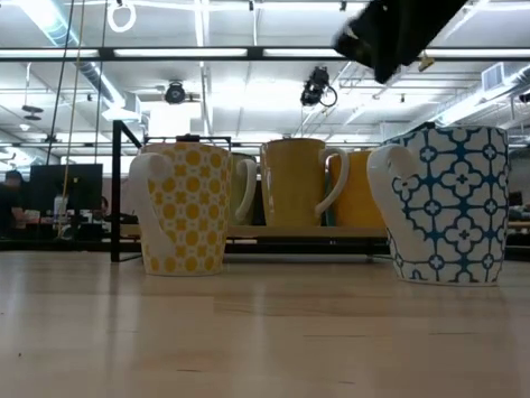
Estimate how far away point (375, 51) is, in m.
0.316
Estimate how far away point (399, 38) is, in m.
0.320
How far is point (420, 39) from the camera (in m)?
0.272
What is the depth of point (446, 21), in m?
0.273
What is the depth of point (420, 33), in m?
0.272
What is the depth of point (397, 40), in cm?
31.8
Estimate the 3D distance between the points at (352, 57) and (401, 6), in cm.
7.4
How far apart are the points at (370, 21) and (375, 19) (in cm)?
0.6
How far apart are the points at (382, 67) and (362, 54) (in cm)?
9.9
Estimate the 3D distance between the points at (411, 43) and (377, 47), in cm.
4.6
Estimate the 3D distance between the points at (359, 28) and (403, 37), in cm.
7.7
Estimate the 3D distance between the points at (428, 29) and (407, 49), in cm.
2.2
